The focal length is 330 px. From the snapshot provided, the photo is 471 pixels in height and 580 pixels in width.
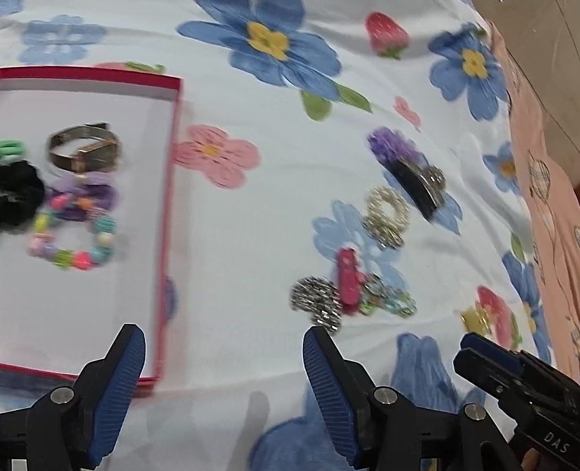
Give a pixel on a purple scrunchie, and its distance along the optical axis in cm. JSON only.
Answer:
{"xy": [90, 193], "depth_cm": 19.1}

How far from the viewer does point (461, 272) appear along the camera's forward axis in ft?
1.229

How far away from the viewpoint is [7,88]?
21.8cm

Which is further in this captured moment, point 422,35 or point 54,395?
point 422,35

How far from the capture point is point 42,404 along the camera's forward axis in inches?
2.22

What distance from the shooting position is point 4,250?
149 mm

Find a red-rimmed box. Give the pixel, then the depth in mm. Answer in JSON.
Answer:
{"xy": [140, 209], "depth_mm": 215}

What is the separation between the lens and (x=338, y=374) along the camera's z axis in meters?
0.088

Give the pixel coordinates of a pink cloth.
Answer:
(558,197)

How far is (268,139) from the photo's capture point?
32.8 centimetres

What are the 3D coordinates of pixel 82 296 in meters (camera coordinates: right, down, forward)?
(-0.121, 0.036, 0.162)

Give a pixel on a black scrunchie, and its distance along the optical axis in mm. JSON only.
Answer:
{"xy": [13, 191], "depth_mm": 163}

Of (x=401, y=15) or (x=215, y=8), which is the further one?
(x=401, y=15)

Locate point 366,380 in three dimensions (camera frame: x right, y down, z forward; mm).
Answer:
(23, 41, 86)

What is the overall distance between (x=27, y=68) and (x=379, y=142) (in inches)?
17.42

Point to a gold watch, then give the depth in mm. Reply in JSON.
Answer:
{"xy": [86, 148], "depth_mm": 197}

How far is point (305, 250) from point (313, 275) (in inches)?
0.95

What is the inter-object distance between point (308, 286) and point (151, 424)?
0.509 feet

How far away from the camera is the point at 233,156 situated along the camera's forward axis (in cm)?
29.2

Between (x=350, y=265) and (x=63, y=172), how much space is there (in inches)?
9.58

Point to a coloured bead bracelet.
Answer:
[74, 238]

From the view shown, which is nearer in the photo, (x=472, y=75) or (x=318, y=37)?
(x=318, y=37)

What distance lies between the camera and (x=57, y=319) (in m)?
0.146
